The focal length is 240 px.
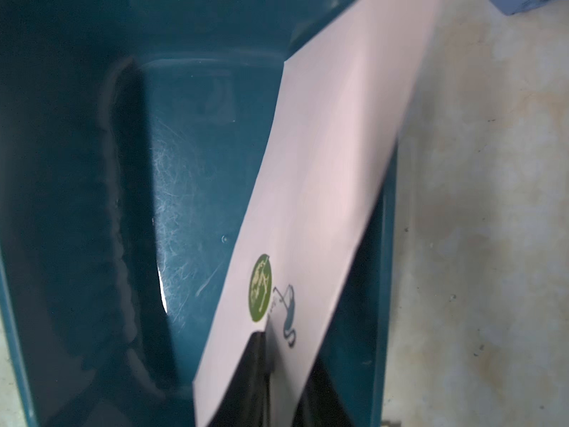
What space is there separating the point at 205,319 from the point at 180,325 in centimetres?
1.8

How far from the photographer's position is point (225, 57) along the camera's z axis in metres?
0.142

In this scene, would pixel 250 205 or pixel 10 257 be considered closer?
pixel 10 257

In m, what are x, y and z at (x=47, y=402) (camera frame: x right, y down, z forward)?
(-0.110, 0.081, 0.106)

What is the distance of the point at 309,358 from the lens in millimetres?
66

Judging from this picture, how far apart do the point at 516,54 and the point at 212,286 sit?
0.256m

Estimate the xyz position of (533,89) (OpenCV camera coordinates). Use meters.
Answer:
(0.174, -0.082, 0.175)

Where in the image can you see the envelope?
(327, 166)

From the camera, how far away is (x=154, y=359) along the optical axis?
17.0 cm

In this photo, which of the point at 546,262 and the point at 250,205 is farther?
the point at 546,262

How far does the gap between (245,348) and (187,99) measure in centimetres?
13.4

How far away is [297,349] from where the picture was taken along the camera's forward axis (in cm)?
7.2

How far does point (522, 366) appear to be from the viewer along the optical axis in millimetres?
219

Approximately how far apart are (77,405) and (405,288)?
216mm

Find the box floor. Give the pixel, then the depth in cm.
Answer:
(199,185), 15.3 cm

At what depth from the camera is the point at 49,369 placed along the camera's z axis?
108 millimetres

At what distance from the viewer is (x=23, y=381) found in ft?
0.320

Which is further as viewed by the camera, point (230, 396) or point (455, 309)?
point (455, 309)

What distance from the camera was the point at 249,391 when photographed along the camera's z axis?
0.070 m
